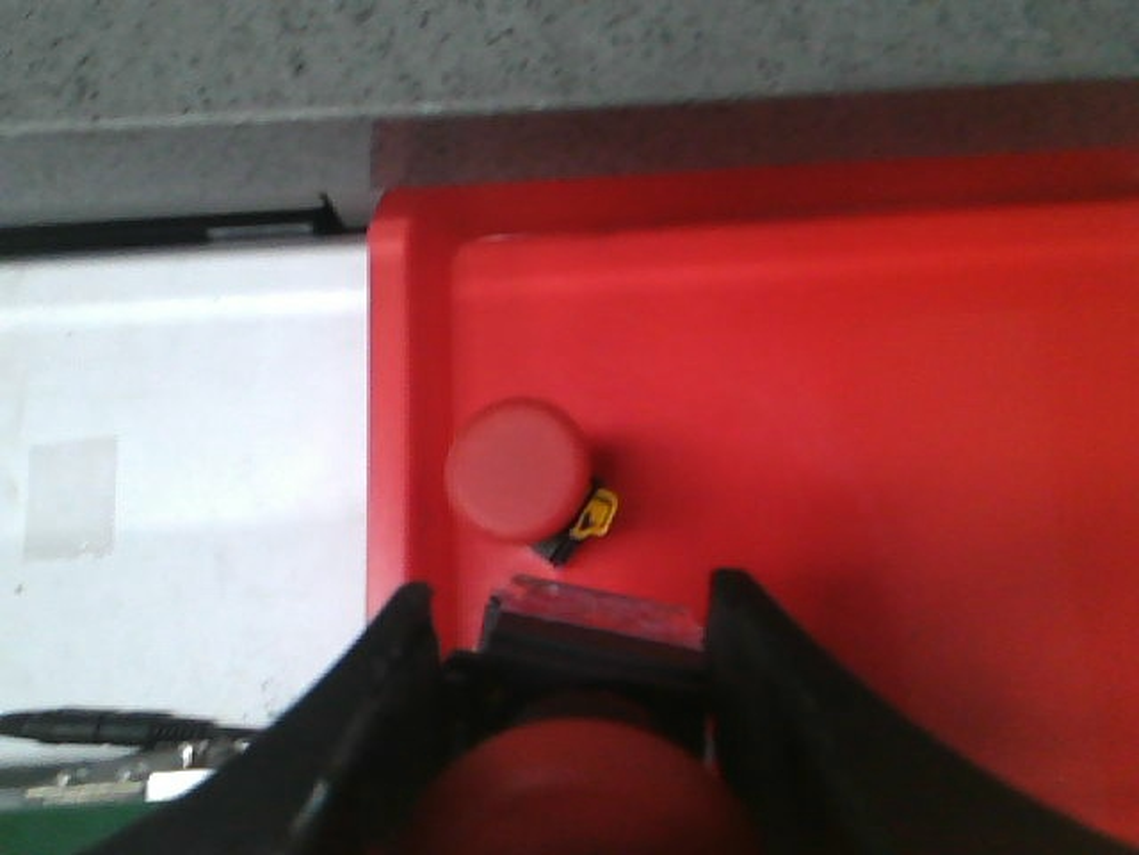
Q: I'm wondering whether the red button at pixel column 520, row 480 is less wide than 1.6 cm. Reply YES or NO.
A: NO.
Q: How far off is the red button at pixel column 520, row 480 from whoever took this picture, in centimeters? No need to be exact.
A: About 23 cm.
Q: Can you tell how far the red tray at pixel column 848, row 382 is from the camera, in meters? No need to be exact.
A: About 0.31 m.
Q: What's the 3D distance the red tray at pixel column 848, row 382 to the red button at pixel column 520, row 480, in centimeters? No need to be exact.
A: About 14 cm.
